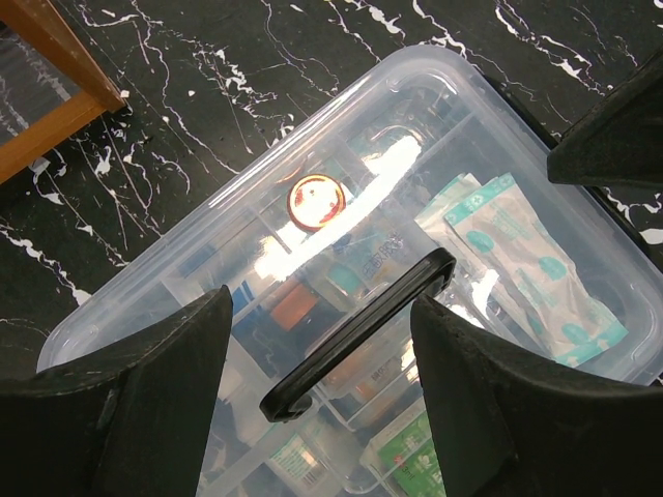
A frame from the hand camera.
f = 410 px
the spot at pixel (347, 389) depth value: 154 millimetres
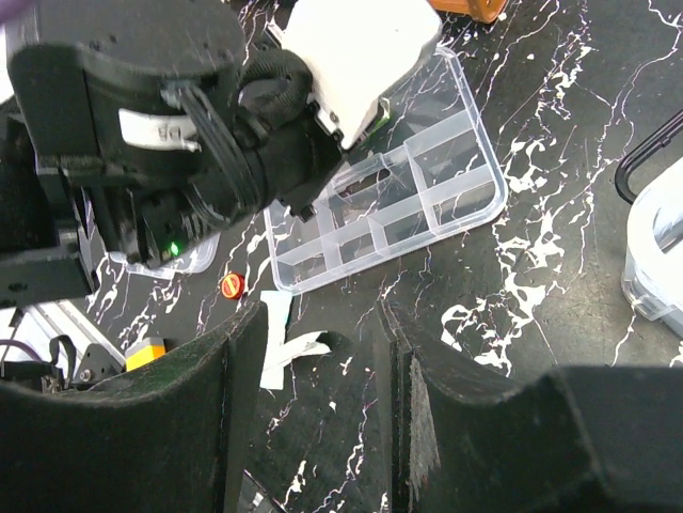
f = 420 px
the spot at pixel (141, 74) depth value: 125 millimetres
